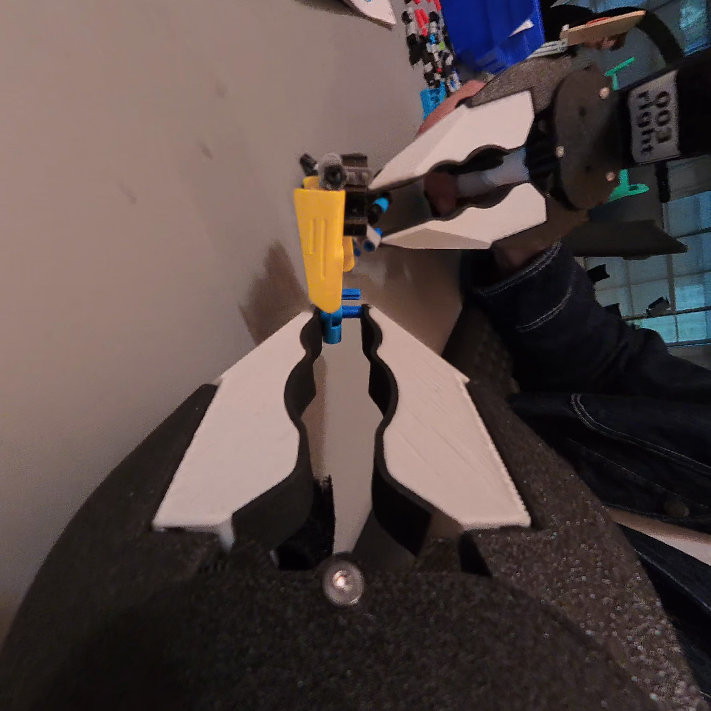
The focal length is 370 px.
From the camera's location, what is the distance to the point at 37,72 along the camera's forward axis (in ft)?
0.31

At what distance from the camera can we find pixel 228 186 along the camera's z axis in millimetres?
145

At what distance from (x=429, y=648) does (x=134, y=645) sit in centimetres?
3.6

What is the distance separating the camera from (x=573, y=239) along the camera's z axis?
1075 millimetres

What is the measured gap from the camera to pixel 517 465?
0.245 feet

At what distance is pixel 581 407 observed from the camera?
0.38 m

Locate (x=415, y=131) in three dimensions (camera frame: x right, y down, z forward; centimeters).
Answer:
(5.4, -20.6, 32.9)

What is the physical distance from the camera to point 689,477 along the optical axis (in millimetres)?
323

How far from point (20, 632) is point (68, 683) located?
1.4cm

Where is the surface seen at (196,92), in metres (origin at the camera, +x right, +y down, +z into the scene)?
(-0.061, -0.101, 0.136)

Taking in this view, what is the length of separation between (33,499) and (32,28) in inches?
4.80

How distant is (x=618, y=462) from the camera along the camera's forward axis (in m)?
0.36

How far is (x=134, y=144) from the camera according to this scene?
114 millimetres

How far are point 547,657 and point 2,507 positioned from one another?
0.353ft

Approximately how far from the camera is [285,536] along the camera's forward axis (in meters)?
0.07

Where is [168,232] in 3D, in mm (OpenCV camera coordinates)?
(-63, -42, 121)

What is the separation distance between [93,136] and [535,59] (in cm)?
20.5
